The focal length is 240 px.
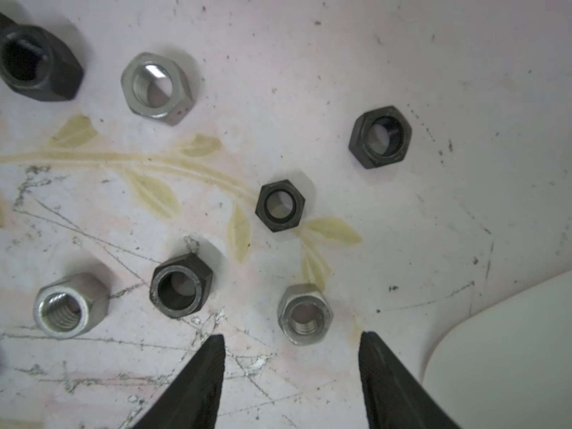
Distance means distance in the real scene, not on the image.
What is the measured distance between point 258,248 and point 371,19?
0.12 m

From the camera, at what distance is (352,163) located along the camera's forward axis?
0.12m

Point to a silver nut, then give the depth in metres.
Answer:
[305,314], 0.122 metres

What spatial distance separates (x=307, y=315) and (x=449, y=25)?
15.2 centimetres

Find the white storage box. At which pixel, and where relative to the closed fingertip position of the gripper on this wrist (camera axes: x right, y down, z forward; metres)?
[545,334], offset (0.140, 0.012, 0.034)

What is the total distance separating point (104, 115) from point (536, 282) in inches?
9.22

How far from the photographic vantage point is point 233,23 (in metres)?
0.11

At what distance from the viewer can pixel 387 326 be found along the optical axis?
128 millimetres

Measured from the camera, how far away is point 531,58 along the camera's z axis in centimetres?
11.9

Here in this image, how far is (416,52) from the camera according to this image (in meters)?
0.12

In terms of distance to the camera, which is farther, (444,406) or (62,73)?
(444,406)

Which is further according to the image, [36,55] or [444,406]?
[444,406]

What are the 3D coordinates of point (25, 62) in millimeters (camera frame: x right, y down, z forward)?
(-110, -60, 102)

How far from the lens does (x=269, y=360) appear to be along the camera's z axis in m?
0.13

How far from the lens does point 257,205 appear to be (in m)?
0.11

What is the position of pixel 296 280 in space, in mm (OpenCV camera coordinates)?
(5, 32, 124)

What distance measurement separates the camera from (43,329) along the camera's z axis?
0.11m

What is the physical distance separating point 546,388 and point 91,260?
251 millimetres
